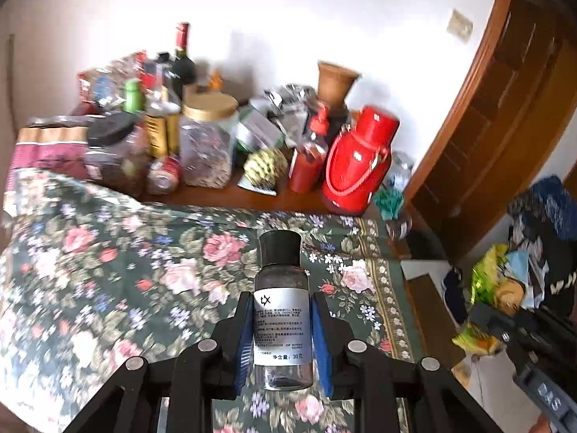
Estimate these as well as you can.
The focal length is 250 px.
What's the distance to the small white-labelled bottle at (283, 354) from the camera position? 3.9 inches.
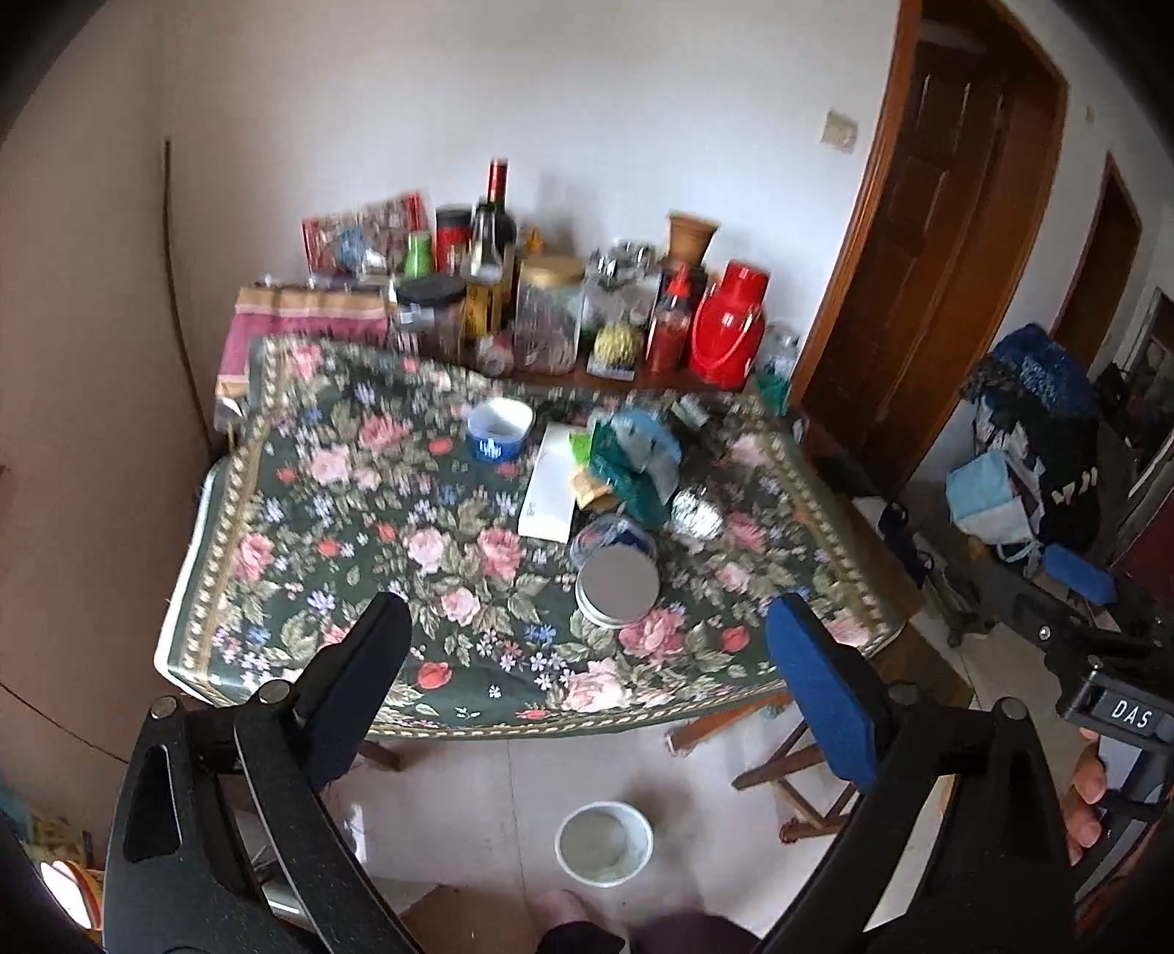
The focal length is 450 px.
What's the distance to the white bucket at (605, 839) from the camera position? 28.9 inches.
